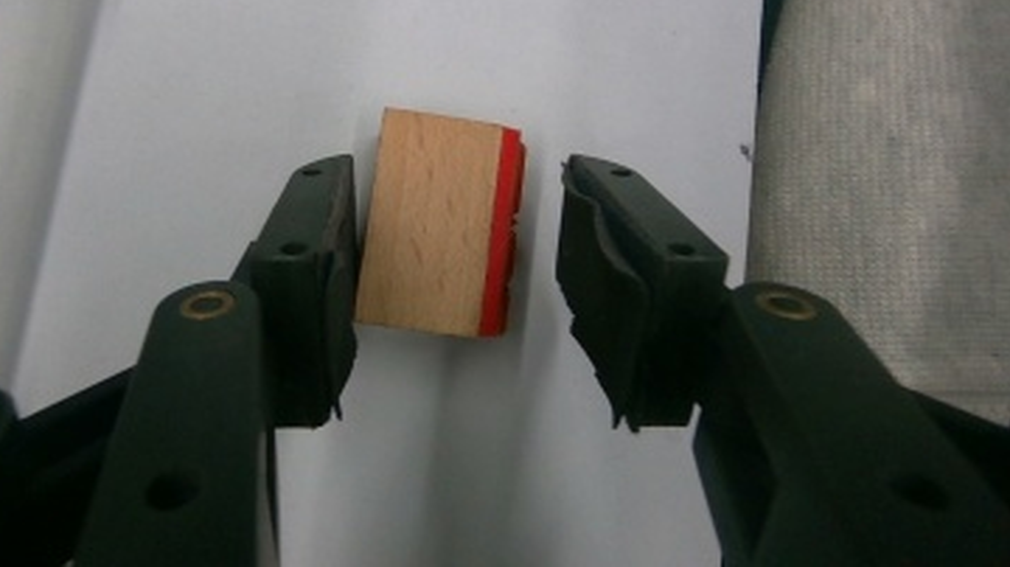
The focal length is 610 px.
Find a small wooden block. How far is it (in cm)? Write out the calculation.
Position in the image: (441, 231)
Opposite edges: (428, 332), (456, 118)
Size in the image = √((456 - 428)² + (332 - 118)²) = 216 px
Real size ≈ 3.6 cm
Distance from the camera = focal length × real size / size in the image = 610 × 3.6 / 216 = 10.2 cm
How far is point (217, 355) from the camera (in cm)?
6.1
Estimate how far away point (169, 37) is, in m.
0.115
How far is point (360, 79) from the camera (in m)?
0.117
